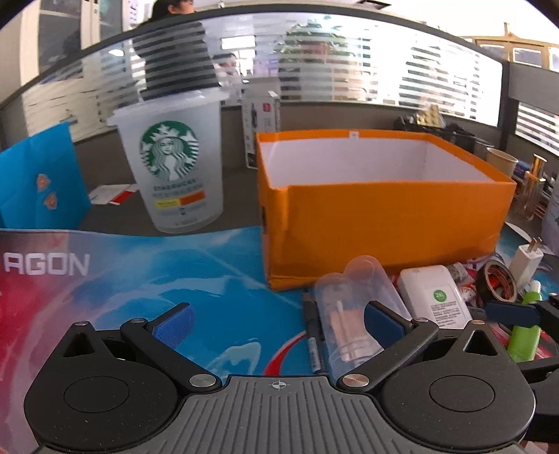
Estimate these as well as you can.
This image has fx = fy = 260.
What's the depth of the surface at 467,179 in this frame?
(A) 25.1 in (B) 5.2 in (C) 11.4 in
(C)

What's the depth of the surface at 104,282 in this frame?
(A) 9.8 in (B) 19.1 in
(A)

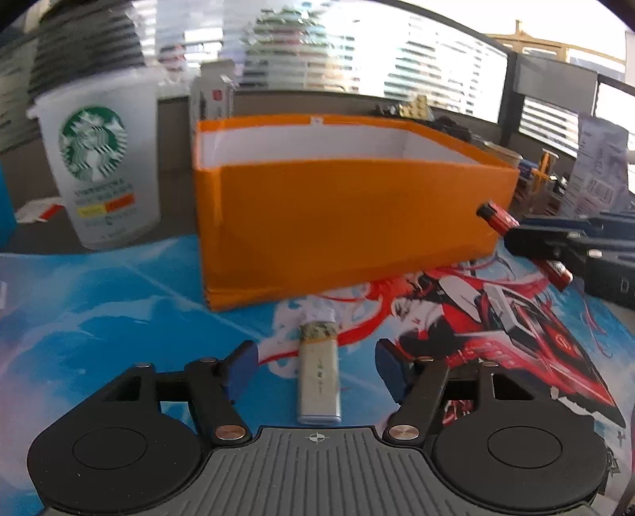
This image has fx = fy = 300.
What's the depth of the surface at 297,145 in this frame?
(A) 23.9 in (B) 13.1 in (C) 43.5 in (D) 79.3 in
(B)

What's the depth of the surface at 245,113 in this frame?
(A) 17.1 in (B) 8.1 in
(A)

